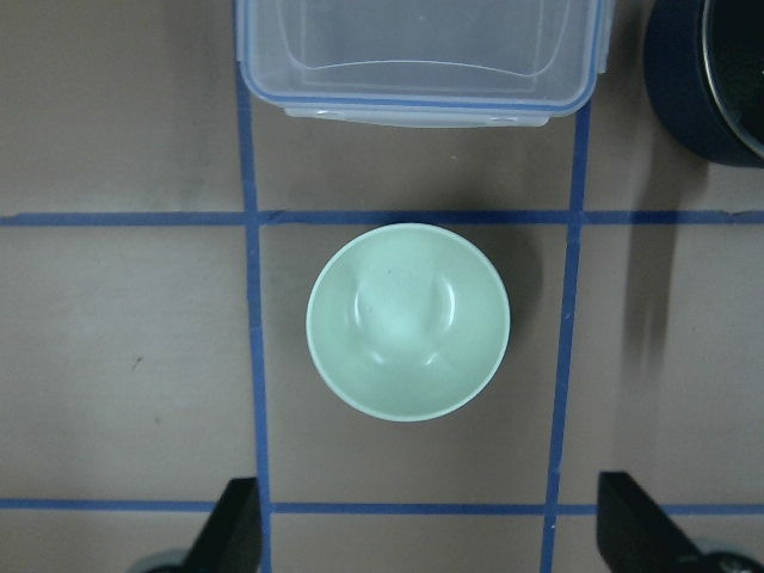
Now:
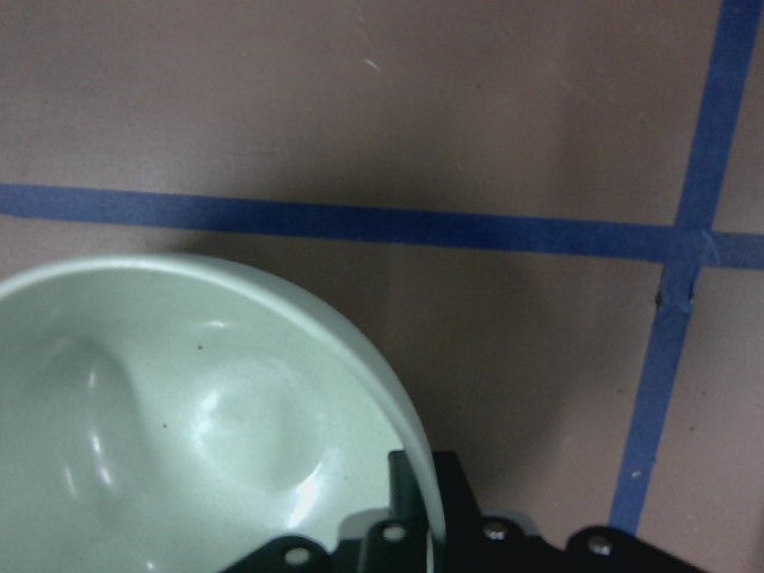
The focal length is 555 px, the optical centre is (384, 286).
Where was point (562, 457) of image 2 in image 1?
[537, 311]
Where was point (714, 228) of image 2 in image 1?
[583, 210]
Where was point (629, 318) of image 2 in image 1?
[557, 247]
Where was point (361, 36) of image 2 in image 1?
[449, 148]
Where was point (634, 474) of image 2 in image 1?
[567, 316]
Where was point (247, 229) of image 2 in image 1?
[404, 222]
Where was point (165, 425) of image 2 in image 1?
[371, 307]
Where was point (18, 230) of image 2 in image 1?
[307, 229]
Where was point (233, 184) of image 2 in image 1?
[399, 205]
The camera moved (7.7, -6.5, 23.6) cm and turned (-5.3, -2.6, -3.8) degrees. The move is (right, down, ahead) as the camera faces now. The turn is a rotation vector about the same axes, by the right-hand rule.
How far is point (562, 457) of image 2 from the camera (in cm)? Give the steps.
Match in image 1: (537, 311)
Lens distortion: small
Without the rotation = (537, 311) rotated by (5.3, 2.6, 3.8) degrees = (564, 271)
Shift in y = 271 - 457 = -186 px
Pixels from centre = 271 - 286 = -15 px
Depth = (focal length × move down - pixels from centre × move ahead) / shift = (555 × (-6.5) - (-15) × 23.6) / (-186) = (-3607.5 - (-354)) / (-186) = -3253.5 / (-186) = 17.5 cm
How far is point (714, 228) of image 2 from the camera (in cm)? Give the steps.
Match in image 1: (583, 210)
Lens distortion: small
Without the rotation = (583, 210) rotated by (5.3, 2.6, 3.8) degrees = (622, 170)
Shift in x = 622 - 714 = -92 px
Pixels from centre = 622 - 384 = 238 px
Depth = (focal length × move right - pixels from centre × move ahead) / shift = (555 × 7.7 - 238 × 23.6) / (-92) = (4273.5 - 5616.8) / (-92) = -1343.3 / (-92) = 14.6 cm
